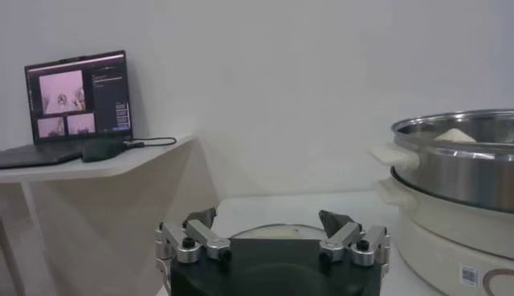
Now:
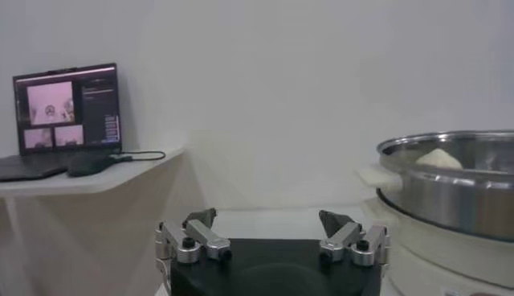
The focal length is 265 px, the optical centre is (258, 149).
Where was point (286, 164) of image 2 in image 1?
[296, 149]
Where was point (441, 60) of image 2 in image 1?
[457, 39]
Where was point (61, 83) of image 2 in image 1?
[71, 71]
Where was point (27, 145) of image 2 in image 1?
[41, 135]
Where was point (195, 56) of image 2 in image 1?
[203, 41]
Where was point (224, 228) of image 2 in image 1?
[234, 215]
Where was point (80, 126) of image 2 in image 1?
[91, 114]
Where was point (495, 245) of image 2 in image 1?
out of view
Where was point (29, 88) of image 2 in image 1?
[41, 78]
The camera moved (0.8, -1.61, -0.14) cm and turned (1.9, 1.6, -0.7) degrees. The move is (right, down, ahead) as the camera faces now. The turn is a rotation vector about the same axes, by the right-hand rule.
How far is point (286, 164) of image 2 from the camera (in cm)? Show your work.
Same point in image 1: (296, 149)
Lens distortion: small
Corrected for the turn = (296, 149) rotated by (-1.9, -1.6, 0.7) degrees = (288, 158)
Disparity in y = 158 - 164 = -6 px, too small to triangulate
Depth by eye ≈ 75.0 cm
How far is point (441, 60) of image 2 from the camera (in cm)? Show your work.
Same point in image 1: (457, 39)
Lens distortion: small
Corrected for the turn = (457, 39) rotated by (-1.9, -1.6, 0.7) degrees = (444, 54)
Disparity in y = 54 - 60 = -6 px, too small to triangulate
Depth by eye ≈ 64.9 cm
